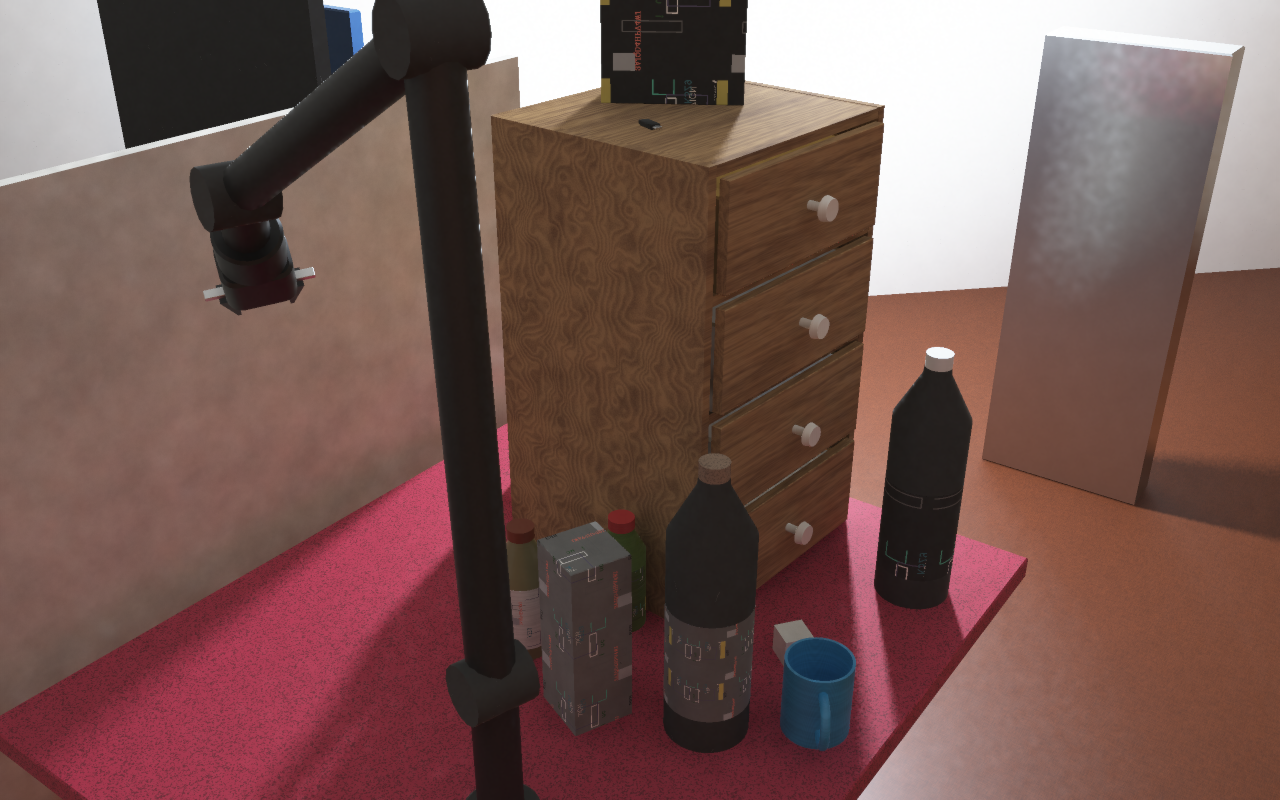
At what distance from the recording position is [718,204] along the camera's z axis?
1170 mm

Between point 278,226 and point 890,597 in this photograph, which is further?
point 890,597

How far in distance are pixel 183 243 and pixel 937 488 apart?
882 millimetres

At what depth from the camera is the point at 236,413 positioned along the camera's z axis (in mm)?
1482

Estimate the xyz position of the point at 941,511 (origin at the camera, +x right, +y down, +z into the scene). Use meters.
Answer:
(0.339, 0.125, 1.369)

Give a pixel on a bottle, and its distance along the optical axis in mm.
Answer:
(923, 487), 1355 mm

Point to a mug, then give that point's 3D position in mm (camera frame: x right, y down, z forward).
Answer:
[815,701], at (172, 296, 1195)

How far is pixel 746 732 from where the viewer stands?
1.241m

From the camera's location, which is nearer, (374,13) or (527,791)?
(374,13)

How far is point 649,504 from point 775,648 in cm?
21.2

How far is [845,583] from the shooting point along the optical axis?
58.04 inches

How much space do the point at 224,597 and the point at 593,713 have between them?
500mm

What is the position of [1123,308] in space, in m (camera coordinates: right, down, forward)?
(1.139, -0.216, 2.871)

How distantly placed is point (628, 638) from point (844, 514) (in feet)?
1.475

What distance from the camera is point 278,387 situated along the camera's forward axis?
1526 mm

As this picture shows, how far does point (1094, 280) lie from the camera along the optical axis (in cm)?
288.7

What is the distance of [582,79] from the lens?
3752 millimetres

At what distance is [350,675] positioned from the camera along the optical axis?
132.2cm

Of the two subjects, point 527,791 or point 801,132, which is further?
point 801,132
